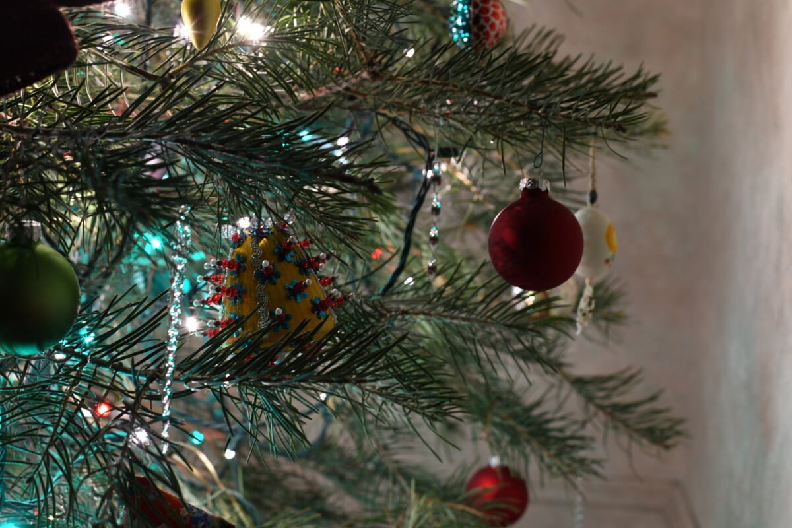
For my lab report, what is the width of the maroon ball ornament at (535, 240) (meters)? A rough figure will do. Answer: Approximately 0.06 m.
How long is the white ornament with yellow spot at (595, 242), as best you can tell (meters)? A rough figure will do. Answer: Around 0.06 m long.
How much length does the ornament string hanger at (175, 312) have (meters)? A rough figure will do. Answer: Probably 0.13 m.
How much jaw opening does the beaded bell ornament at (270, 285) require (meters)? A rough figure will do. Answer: Probably around 0.08 m.
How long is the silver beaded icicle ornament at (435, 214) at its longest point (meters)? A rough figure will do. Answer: Estimated 0.08 m.
